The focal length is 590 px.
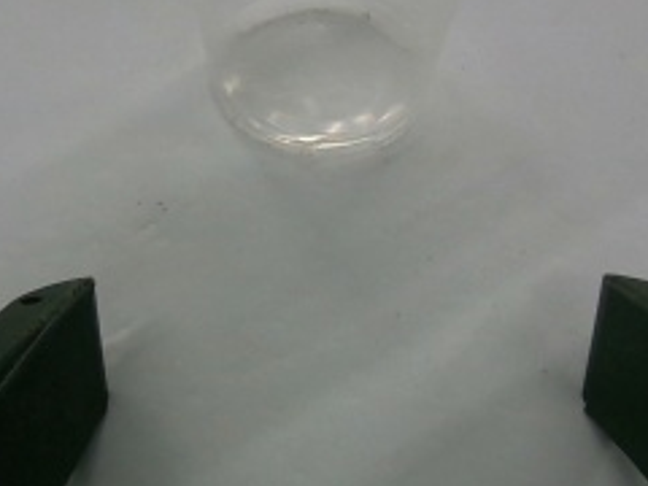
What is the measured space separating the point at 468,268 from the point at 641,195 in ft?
0.143

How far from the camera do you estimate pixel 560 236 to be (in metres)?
0.121

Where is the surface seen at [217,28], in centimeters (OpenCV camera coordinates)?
(-2.7, -5.4, 14.8)

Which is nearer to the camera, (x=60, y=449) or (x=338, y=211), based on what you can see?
(x=60, y=449)

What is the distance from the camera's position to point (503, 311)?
4.41 inches

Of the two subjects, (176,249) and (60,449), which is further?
(176,249)

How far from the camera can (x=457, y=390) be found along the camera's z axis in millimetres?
104

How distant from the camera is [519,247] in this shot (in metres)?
0.119

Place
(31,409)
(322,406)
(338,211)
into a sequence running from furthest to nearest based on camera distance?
(338,211)
(322,406)
(31,409)

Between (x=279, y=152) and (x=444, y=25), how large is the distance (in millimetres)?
59

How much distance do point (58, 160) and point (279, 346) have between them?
6.4 centimetres

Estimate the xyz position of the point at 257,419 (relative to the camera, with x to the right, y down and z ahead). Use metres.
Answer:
(-0.011, 0.030, 0.099)

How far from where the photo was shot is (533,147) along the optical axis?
13.3cm

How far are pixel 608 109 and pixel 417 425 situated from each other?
9.0 cm

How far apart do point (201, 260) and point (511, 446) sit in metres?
0.066

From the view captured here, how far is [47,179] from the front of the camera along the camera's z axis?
12.2 cm

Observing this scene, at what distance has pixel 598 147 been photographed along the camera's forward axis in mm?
134

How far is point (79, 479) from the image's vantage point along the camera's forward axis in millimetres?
93

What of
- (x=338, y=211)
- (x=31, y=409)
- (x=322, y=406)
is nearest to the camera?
(x=31, y=409)

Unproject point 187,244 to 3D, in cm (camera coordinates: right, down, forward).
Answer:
(-2.7, 0.0, 11.6)

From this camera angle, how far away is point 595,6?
15.8 cm

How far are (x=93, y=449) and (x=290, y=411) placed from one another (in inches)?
1.33

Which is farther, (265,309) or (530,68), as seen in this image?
(530,68)
